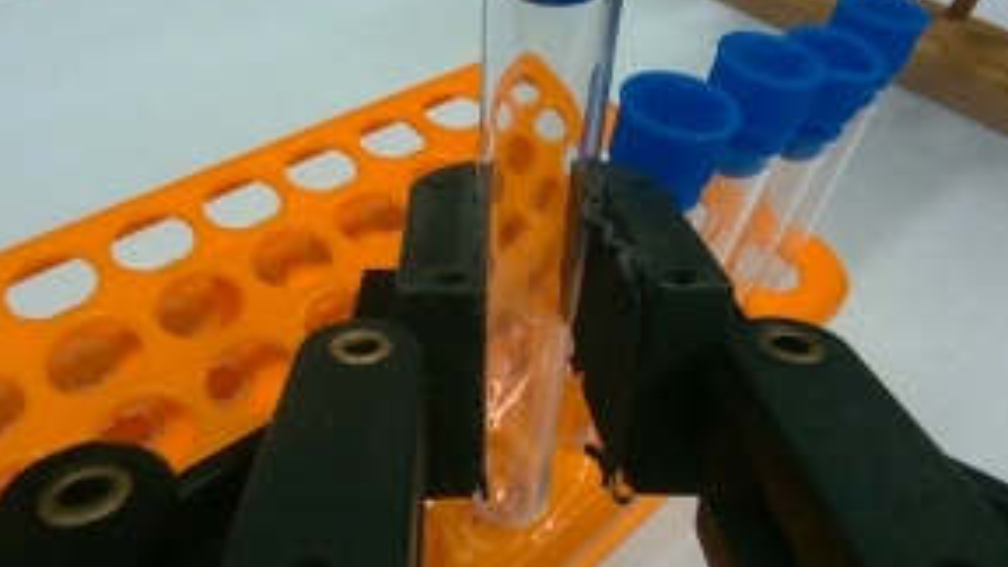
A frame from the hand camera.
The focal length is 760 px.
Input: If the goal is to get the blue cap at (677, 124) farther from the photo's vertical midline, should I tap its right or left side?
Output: left
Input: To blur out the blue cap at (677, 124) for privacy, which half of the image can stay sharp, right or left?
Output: left
